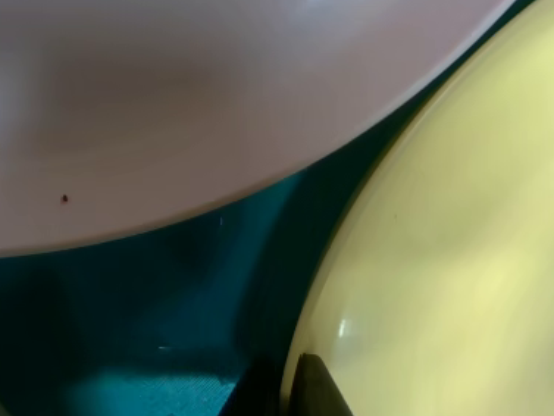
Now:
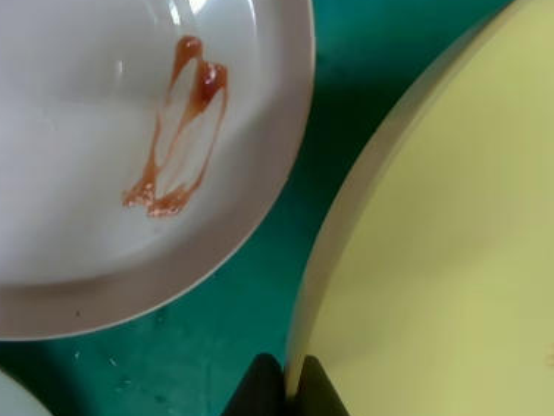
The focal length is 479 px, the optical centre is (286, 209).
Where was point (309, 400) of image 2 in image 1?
on the gripper
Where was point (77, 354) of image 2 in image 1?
[58, 291]
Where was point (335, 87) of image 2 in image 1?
out of view
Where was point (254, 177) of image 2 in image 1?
out of view
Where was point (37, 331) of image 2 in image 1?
out of view
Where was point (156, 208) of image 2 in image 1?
out of view
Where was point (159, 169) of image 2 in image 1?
out of view
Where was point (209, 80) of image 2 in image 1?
out of view
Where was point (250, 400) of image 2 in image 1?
on the gripper
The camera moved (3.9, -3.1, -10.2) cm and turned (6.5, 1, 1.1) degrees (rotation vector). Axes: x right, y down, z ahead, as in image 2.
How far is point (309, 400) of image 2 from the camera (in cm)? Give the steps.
Match in image 1: it moves with the camera, so can't triangulate
Estimated depth ≈ 7.2 cm
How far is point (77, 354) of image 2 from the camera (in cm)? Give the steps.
Match in image 1: (58, 291)
Lens distortion: small
Corrected for the turn = (58, 291) rotated by (-6.5, -1, -1.1) degrees = (43, 354)
Disparity in x = 43 − 77 = -34 px
Pixels from centre = 43 − 286 = -243 px
Depth = (focal length × move right − pixels from centre × move ahead) / disparity = (479 × 3.9 − (-243) × (-10.2)) / (-34) = (1868.1 − 2478.6) / (-34) = -610.5 / (-34) = 18.0 cm
